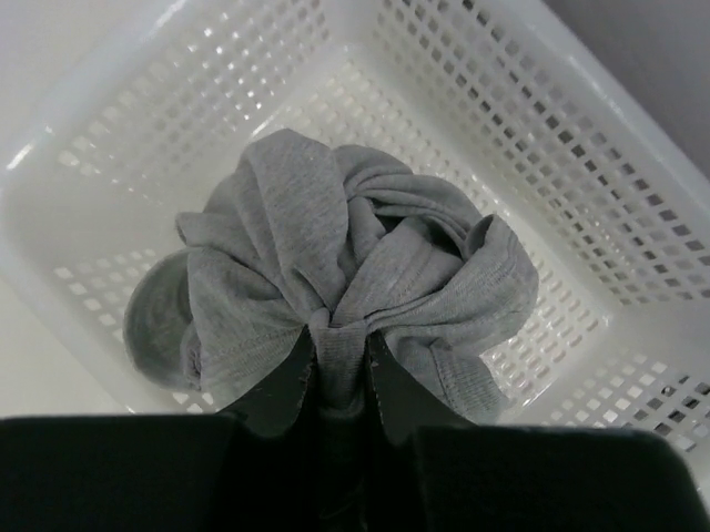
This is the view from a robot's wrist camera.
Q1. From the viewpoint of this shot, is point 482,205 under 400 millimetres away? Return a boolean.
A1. true

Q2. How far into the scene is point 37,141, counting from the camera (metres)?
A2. 0.199 metres

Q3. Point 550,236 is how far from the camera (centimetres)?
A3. 29.9 centimetres

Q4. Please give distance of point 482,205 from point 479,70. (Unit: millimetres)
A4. 93 millimetres

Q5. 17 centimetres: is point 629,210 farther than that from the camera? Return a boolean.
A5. true

